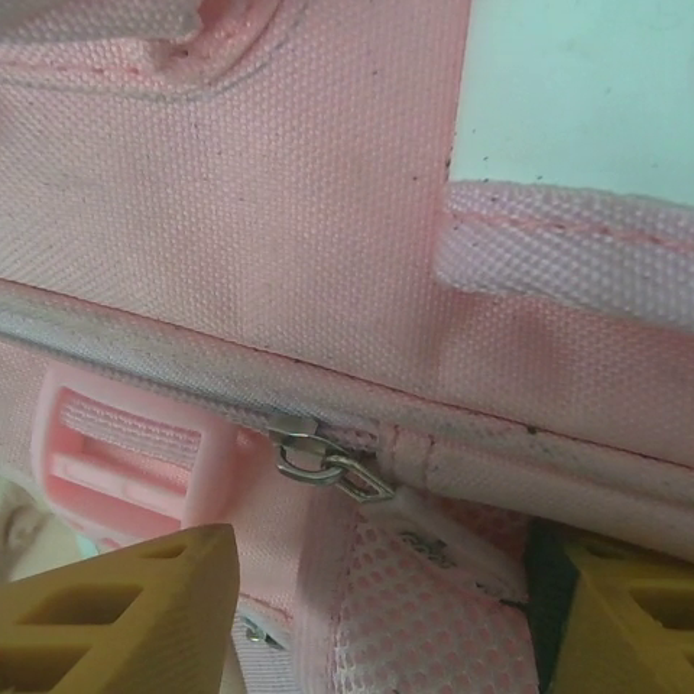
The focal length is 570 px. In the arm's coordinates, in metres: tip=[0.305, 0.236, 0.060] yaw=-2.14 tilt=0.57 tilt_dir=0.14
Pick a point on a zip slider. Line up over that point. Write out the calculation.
Zip slider: at (341, 469)
Going straight down, the gripper lands at: (395, 539)
Gap right in the image ≈ -0.007 m
Gap up in the image ≈ 0.013 m
Image right, in the arm's axes = (cos(yaw), sin(yaw)) = (cos(-2.14), sin(-2.14)) = (-0.539, -0.842)
Image up, in the arm's axes = (-sin(yaw), cos(yaw)) = (0.842, -0.539)
Move = gap right × image right + gap up × image up = -0.007 × (-0.539, -0.842) + 0.013 × (0.842, -0.539) = (0.015, -0.001) m
Goal = tip + move = (0.305, 0.236) + (0.015, -0.001) = (0.320, 0.235) m
Distance to move = √(0.015² + (-0.001)²) = 0.015 m
Lined up to begin with (within 0.02 m)? 0.015 < 0.02, so yes
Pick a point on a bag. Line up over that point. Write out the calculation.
Bag: at (482, 266)
Going straight down, the gripper lands at: (395, 539)
Gap right in the image ≈ 0.019 m
Gap up in the image ≈ 0.044 m
Image right, in the arm's axes = (cos(yaw), sin(yaw)) = (cos(-2.14), sin(-2.14)) = (-0.539, -0.842)
Image up, in the arm's axes = (-sin(yaw), cos(yaw)) = (0.842, -0.539)
Move = gap right × image right + gap up × image up = 0.019 × (-0.539, -0.842) + 0.044 × (0.842, -0.539) = (0.027, -0.040) m
Goal = tip + move = (0.305, 0.236) + (0.027, -0.040) = (0.332, 0.196) m
Distance to move = √(0.027² + (-0.040)²) = 0.048 m
Lined up to begin with (within 0.02 m)? 0.048 ≥ 0.02, so no
